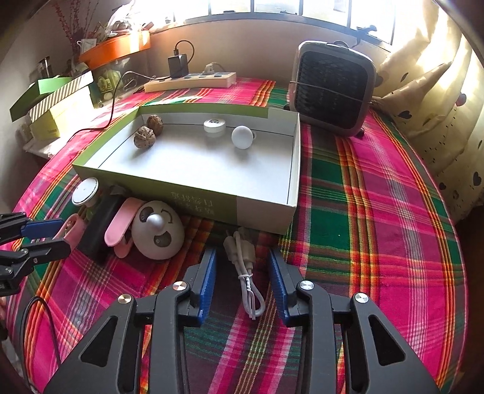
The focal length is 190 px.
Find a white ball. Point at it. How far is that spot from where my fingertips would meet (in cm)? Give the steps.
Where the fingertips would meet: at (242, 255), depth: about 12.9 cm
White ball: at (242, 137), depth: about 19.0 cm
Forward = object depth - fingertip depth = 19.0 - 12.9 = 6.1 cm
Right of the fingertips: about 0.1 cm
Down from the fingertips: about -10.7 cm
Total distance = sqrt(forward^2 + right^2 + down^2) = sqrt(6.1^2 + 0.1^2 + (-10.7)^2) = 12.3 cm
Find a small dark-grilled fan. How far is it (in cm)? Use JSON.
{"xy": [332, 88], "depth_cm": 18.8}
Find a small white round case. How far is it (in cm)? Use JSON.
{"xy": [214, 125], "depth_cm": 20.5}
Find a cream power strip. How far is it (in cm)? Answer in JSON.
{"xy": [190, 81], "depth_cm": 37.5}
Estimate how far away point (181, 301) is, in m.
0.07
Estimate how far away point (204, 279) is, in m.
0.08
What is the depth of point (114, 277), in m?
0.11
